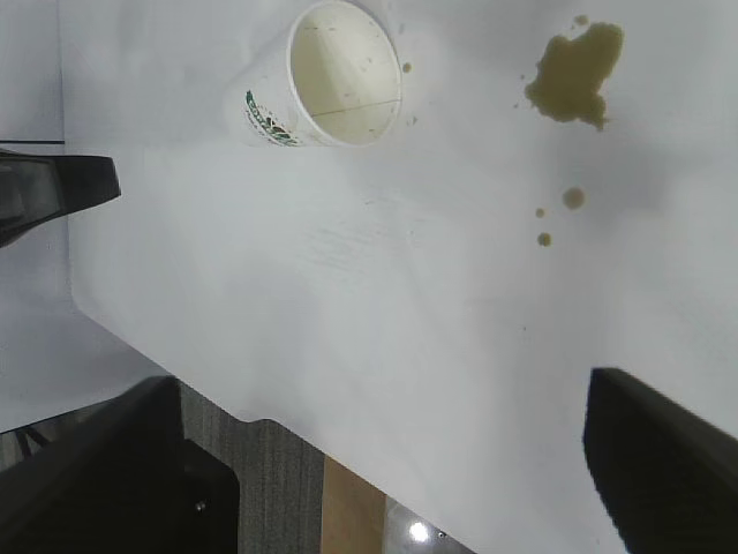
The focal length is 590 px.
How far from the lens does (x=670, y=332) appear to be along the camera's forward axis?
0.948ft

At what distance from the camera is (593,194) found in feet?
1.000

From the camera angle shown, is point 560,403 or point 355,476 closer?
point 560,403

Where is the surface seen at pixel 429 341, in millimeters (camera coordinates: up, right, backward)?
(-50, 37, -383)

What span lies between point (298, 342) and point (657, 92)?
0.302 meters

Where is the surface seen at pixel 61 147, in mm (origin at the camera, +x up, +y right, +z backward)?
(141, -377, -723)

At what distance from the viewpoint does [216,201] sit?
20.32 inches

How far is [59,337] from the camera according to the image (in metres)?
0.774

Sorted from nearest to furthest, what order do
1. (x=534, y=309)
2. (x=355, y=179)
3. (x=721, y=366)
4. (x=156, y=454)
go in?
(x=156, y=454)
(x=721, y=366)
(x=534, y=309)
(x=355, y=179)

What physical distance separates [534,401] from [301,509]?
1.460 metres

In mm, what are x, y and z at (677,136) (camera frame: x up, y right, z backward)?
(59, 141, -276)

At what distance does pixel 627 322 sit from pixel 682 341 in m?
0.026

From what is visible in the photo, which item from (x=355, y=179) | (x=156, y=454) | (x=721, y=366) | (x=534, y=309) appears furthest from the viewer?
(x=355, y=179)

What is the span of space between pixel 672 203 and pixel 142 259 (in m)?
0.500

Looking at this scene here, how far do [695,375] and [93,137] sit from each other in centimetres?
61.6

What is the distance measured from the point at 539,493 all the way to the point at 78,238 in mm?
586

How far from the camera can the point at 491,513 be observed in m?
0.365

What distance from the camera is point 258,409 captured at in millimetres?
504

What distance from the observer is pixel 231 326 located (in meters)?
0.519

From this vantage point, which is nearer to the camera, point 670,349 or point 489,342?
point 670,349

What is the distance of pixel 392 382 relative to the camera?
0.406 meters

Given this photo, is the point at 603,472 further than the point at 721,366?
No

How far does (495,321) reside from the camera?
35.1 centimetres
